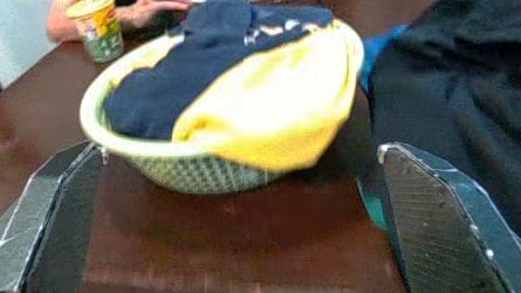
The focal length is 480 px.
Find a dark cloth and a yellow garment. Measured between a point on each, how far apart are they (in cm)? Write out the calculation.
Dark cloth: at (144, 108), depth ≈ 41.4 cm
Yellow garment: at (251, 117), depth ≈ 31.8 cm
Gap across the image ≈ 8.4 cm
Depth gap = 41.4 − 31.8 = 9.6 cm
Straight-line distance = √(gap across the image² + depth gap²) = √(8.4² + 9.6²) = 12.8 cm
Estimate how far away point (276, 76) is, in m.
0.349
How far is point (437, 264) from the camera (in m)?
0.087
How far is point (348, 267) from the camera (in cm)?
30.5
